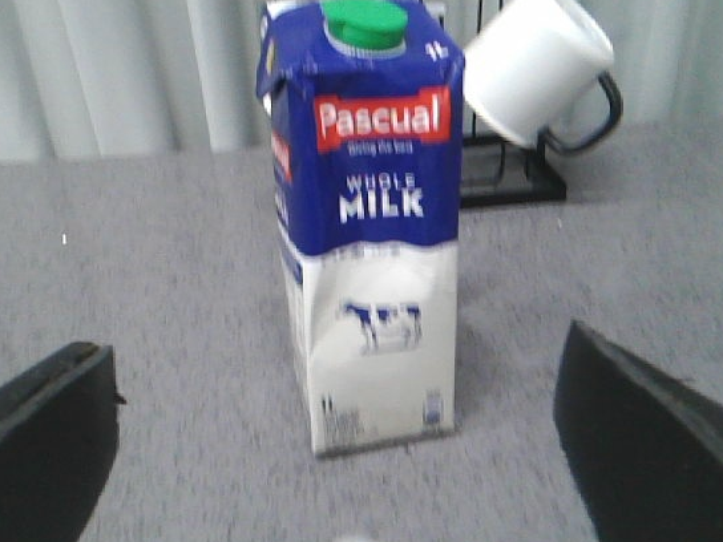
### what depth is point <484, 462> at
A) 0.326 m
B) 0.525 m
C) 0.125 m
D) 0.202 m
A

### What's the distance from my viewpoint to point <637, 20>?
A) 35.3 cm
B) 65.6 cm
B

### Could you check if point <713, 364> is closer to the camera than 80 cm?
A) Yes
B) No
A

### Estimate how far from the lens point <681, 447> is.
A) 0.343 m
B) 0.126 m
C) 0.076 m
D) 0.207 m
C

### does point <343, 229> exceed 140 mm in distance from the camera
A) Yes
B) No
A

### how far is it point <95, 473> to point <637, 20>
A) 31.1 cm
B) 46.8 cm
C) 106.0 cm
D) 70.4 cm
D

